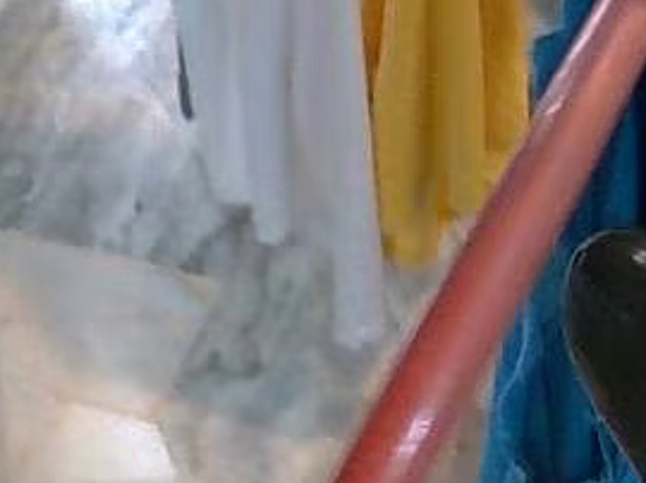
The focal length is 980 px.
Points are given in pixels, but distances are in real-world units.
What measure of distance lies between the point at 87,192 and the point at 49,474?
1.354 ft

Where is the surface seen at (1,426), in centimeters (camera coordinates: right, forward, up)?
(-34.2, 102.0, -19.7)

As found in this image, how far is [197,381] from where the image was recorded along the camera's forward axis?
3.458 ft

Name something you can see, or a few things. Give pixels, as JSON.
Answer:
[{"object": "pink bar", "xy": [496, 235]}]

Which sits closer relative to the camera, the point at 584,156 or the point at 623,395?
the point at 623,395

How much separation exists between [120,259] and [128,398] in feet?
0.664

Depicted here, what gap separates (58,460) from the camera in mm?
992

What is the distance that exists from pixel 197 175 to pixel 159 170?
5.5 cm

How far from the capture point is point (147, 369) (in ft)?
3.496

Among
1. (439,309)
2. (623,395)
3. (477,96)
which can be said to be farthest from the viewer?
(477,96)

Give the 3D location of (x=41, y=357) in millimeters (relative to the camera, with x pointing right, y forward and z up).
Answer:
(-315, 1080, -130)

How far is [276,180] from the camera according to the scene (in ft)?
2.950

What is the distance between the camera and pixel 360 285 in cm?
84.2

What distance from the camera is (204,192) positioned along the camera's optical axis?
1.249m

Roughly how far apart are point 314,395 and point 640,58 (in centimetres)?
92.7

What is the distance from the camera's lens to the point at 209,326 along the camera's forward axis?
3.614 feet

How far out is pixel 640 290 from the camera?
0.094 metres

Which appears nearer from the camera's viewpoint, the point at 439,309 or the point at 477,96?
the point at 439,309
